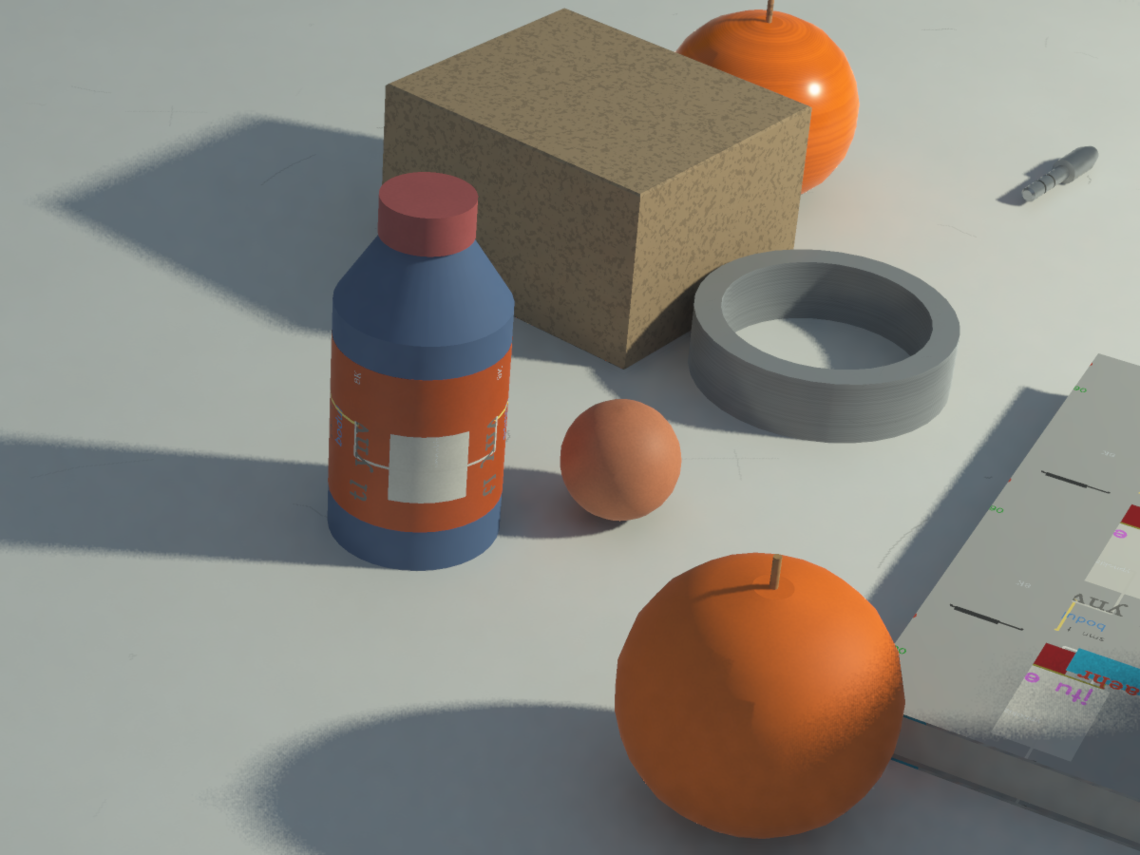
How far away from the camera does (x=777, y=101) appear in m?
0.988

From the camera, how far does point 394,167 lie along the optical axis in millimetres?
992

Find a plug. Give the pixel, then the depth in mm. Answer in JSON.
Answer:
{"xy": [1063, 172], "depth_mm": 1097}

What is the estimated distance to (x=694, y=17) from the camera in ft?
4.012

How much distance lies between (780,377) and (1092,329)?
0.155 meters

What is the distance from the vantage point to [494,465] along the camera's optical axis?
2.756 ft

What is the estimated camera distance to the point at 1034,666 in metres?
0.795

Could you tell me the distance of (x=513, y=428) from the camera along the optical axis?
0.918 meters

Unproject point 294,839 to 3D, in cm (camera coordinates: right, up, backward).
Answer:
(-7.6, -11.4, -73.4)

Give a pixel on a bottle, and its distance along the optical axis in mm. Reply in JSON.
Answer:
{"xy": [419, 384], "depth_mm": 806}

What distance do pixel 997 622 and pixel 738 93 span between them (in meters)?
0.266

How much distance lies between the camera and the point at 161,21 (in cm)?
117.9

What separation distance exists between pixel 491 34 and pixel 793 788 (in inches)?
22.12

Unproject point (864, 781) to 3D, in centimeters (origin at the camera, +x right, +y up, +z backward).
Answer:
(8.0, -9.6, -72.2)

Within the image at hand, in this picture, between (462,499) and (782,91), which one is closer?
(462,499)

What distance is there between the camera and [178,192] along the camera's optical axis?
104.6cm

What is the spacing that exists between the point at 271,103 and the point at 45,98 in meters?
0.094

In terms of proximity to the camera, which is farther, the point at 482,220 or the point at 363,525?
the point at 482,220

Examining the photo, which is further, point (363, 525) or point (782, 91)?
point (782, 91)
